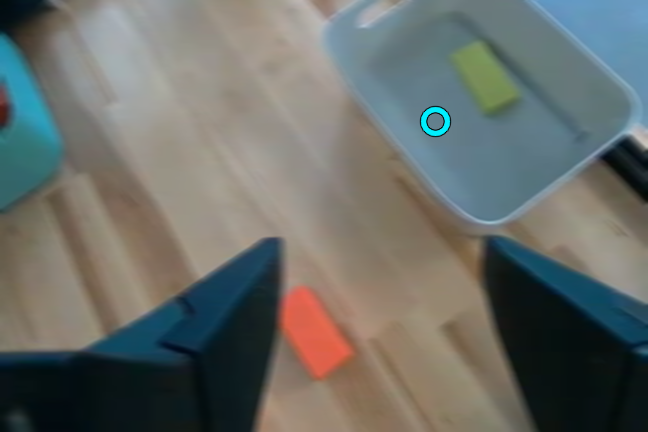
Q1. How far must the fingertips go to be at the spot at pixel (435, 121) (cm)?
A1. Estimated at 30.3 centimeters.

